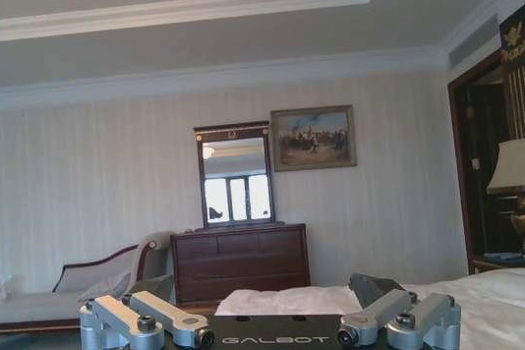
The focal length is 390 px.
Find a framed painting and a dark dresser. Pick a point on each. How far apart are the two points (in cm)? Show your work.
Framed painting: pixel (315, 138), depth ~ 377.0 cm
Dark dresser: pixel (239, 262), depth ~ 326.9 cm
Difference across the image ~ 134.0 cm
Depth difference = 377.0 - 326.9 = 50.1 cm
Straight-line distance = sqrt(difference across the image**2 + depth difference**2) = sqrt(134.0**2 + 50.1**2) = 143.1 cm
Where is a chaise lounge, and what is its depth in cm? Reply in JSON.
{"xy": [45, 300], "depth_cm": 327.5}
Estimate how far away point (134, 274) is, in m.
3.059
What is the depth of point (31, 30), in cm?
288.1
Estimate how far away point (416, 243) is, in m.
3.695
